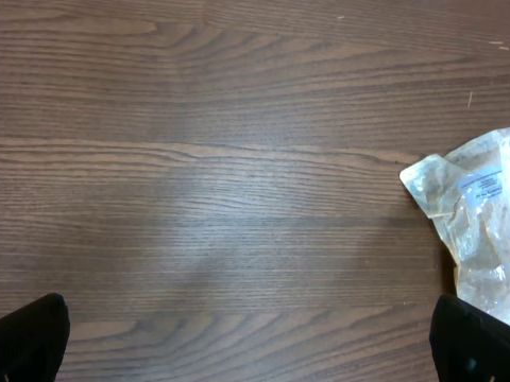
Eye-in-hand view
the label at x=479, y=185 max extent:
2 inches.
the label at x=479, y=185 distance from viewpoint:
14 inches.
